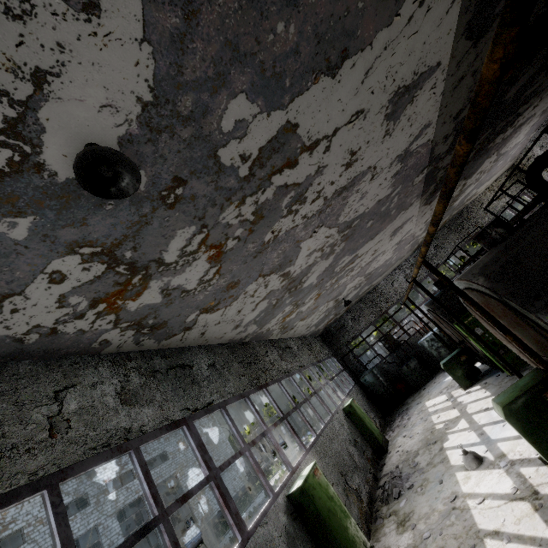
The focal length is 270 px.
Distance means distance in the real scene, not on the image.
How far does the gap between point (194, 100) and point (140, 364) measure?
541cm

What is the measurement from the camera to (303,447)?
28.3 ft

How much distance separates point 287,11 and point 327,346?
2033cm

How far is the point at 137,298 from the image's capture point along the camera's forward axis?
4.98 m

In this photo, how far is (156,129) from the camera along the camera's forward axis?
3.07 metres

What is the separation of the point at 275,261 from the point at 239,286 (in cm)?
116

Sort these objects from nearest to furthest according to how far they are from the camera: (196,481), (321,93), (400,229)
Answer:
1. (321,93)
2. (400,229)
3. (196,481)

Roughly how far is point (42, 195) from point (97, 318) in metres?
2.51

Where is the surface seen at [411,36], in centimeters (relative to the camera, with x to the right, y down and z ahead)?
(220, -381, 439)

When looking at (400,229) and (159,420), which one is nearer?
(159,420)

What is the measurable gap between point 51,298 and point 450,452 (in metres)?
11.2

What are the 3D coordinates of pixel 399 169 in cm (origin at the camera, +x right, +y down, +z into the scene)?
(362, -300, 791)

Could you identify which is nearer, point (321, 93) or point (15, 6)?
point (15, 6)

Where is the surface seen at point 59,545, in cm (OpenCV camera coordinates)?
(-256, 323, 327)

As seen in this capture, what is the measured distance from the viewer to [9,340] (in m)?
3.94

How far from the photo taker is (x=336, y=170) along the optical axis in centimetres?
591

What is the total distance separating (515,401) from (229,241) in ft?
21.8

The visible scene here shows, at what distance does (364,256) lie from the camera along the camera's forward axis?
1257 cm

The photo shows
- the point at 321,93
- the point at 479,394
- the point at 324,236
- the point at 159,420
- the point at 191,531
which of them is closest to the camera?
the point at 321,93

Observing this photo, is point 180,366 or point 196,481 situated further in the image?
point 196,481

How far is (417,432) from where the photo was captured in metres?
11.9

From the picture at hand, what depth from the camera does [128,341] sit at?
19.1ft

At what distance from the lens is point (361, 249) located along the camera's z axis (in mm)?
11500
